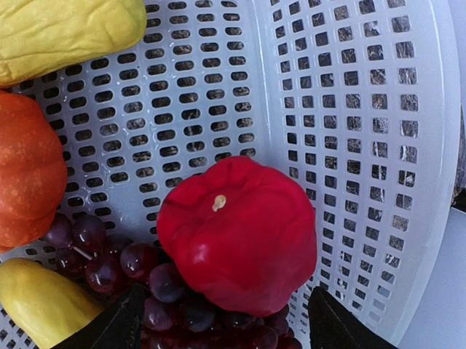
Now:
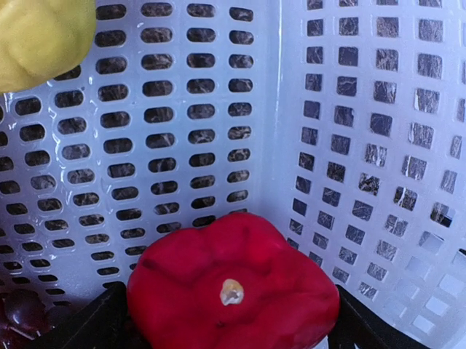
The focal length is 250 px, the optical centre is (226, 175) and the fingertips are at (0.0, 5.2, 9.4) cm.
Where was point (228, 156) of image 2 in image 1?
[235, 108]
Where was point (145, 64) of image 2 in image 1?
[175, 52]
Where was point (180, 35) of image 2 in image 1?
[195, 33]
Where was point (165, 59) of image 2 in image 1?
[187, 50]
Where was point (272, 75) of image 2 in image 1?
[257, 51]
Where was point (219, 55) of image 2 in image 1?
[220, 43]
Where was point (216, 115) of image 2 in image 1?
[223, 79]
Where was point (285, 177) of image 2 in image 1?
[278, 119]
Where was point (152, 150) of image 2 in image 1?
[184, 104]
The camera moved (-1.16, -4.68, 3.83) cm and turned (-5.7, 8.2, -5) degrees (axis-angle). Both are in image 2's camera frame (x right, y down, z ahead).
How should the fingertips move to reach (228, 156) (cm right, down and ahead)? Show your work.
Match in image 1: (235, 108)
Lens distortion: small
With the camera's turn undone = (235, 108) rotated by (5.7, -8.2, 5) degrees = (206, 80)
Disparity in y = 80 - 156 = -76 px
Pixels from centre = 80 - 175 = -95 px
Depth = (focal length * move down - pixels from centre * move ahead) / disparity = (250 * (-4.68) - (-95) * 3.83) / (-76) = (-1170 - (-363.85)) / (-76) = -806.15 / (-76) = 10.6 cm
Right of the camera = (x - centre x) * depth / focal length = (228 - 226) * 10.6 / 250 = 0.1 cm
Down from the camera = (y - centre y) * depth / focal length = (156 - 175) * 10.6 / 250 = -0.8 cm
Offset = (right, down, depth) - fingertips = (0.1, -0.8, 10.6) - (0.0, 5.2, 9.4) = (0.1, -6.0, 1.2) cm
If I closed now, would that point be between the fingertips? no
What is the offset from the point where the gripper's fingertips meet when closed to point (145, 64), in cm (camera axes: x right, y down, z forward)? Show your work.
Match in image 1: (175, 52)
Lens distortion: too large to triangulate
Depth: about 7.6 cm
Right of the camera: about -2.8 cm
Down from the camera: about -3.8 cm
Offset = (right, down, depth) - fingertips = (-2.8, -3.8, 7.6) - (0.0, 5.2, 9.4) = (-2.8, -9.0, -1.8) cm
If I closed now, would that point be between the fingertips? no
